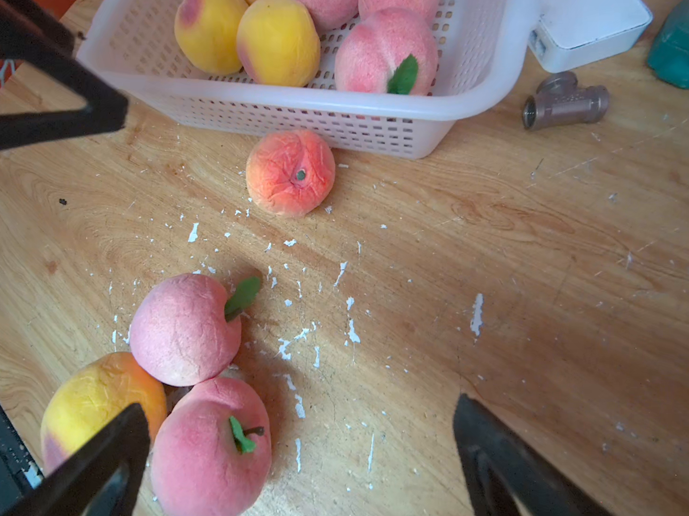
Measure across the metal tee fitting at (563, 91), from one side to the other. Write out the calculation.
Real size ≈ 3.8 cm
Edges: (561, 72), (568, 124)
Size in the image = √((568 − 561)² + (124 − 72)²) = 52 px
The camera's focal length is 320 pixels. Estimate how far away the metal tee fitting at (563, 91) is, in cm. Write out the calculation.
Depth = focal length × real size ÷ size in the image = 320 × 3.8 ÷ 52 = 23.4 cm
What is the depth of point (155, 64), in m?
0.339
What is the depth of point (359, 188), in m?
0.285
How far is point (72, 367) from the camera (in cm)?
29.8
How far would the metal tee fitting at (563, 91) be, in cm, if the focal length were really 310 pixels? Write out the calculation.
Depth = focal length × real size ÷ size in the image = 310 × 3.8 ÷ 52 = 22.7 cm
